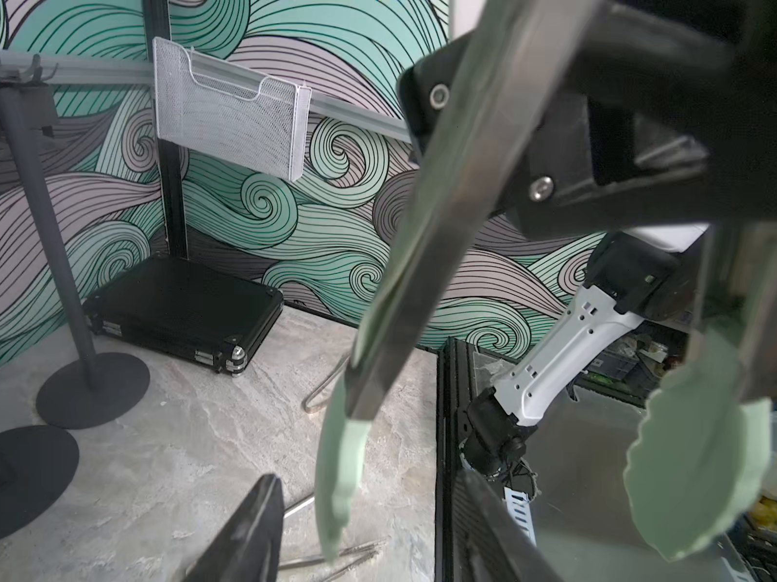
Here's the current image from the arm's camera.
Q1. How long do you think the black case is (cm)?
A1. 30.4 cm.

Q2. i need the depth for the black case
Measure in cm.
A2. 60.7 cm.

